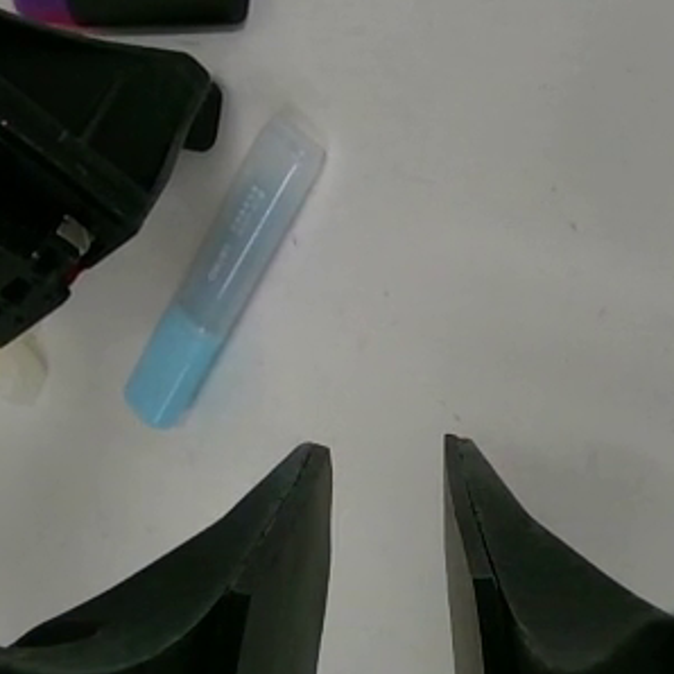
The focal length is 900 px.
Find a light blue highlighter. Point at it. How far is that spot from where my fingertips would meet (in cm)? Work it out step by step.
Where the fingertips would meet: at (386, 459), depth ≈ 14.9 cm
Light blue highlighter: at (281, 168), depth ≈ 28.4 cm
Ahead = object depth - fingertip depth = 28.4 - 14.9 = 13.5 cm
Right of the fingertips ≈ -3.8 cm
Down from the fingertips ≈ -7.5 cm
Distance = √(ahead² + right² + down²) = √(13.5² + (-3.8)² + (-7.5)²) = 15.9 cm
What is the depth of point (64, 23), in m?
0.325
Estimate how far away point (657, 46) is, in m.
0.226
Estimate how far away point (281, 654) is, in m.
0.100
